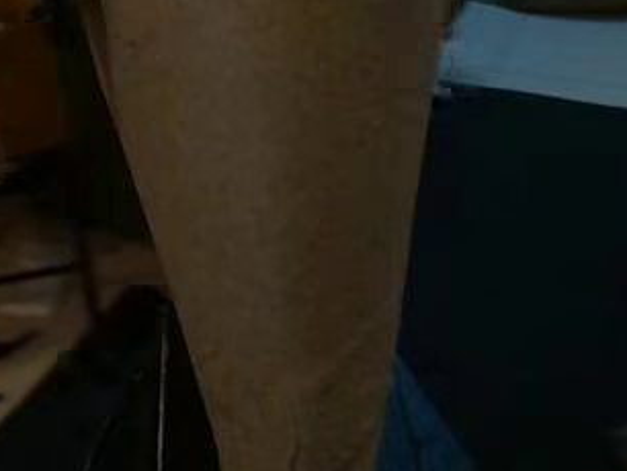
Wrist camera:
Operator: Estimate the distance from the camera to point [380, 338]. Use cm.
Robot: 6.7 cm.
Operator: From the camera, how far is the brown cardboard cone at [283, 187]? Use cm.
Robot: 6.3 cm.
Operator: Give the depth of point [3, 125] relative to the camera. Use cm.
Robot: 93.4 cm.
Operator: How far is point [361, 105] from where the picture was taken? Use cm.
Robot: 6.4 cm.
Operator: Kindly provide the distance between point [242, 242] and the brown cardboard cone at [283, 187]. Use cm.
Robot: 0.5 cm.
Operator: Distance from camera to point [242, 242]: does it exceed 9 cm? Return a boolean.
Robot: False
